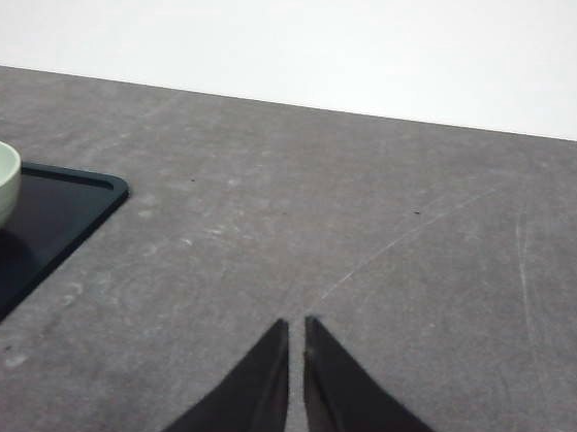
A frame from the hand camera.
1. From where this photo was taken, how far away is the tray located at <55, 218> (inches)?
15.2 inches, roughly.
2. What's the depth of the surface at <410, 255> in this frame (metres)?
The surface at <410, 255> sits about 0.391 metres away.
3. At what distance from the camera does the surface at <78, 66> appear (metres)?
About 0.738 metres from the camera.
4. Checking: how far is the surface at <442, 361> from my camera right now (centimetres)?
29.1 centimetres or so.
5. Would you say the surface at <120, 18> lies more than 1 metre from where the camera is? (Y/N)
N
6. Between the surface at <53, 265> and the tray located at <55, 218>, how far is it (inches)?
roughly 2.6 inches
